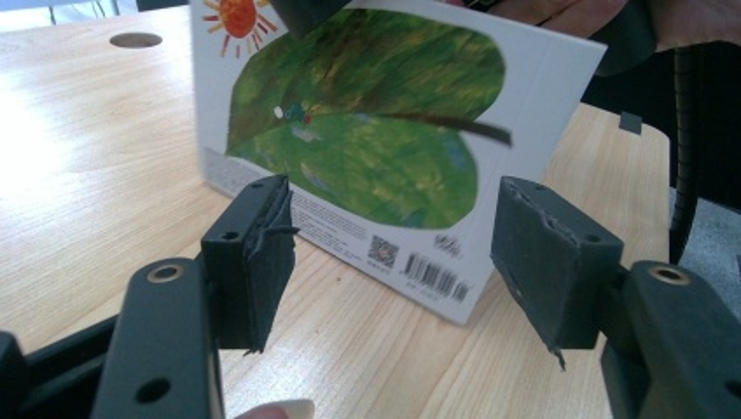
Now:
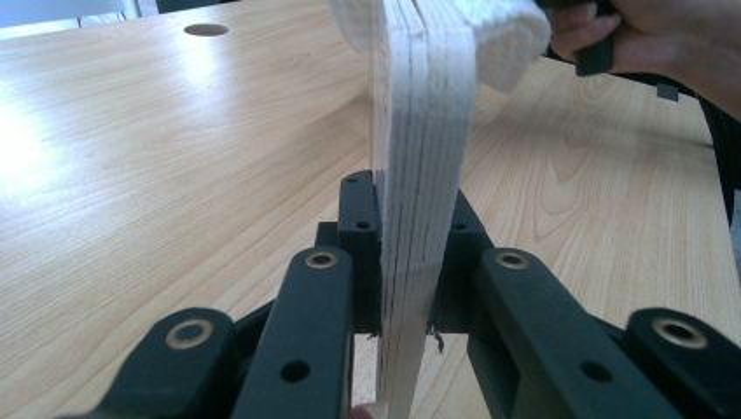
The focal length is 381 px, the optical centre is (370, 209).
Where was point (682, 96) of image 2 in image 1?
[646, 128]
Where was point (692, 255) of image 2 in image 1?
hidden
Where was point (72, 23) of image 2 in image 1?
[44, 15]
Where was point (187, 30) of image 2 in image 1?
[114, 40]
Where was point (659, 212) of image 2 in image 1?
hidden
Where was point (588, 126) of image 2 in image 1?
hidden
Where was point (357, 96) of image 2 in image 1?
hidden
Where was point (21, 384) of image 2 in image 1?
out of view
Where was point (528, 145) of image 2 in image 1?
hidden
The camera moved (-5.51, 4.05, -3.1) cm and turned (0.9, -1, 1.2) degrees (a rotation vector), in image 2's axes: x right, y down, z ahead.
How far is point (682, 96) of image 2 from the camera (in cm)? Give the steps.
Match in image 1: (646, 128)
Lens distortion: small
Without the rotation = (646, 128) rotated by (-0.9, 1, -1.2) degrees = (654, 127)
Parallax in y = 127 - 96 = 31 px
Pixels from centre = 127 - 209 = -82 px
Depth = (focal length * move down - pixels from centre * move ahead) / parallax = (381 * 4.05 - (-82) * (-3.1)) / 31 = (1543.05 - 254.2) / 31 = 1288.85 / 31 = 41.6 cm
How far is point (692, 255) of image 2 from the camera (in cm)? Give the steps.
Match in image 1: hidden, so can't triangulate
Depth by eye ≈ 21.6 cm
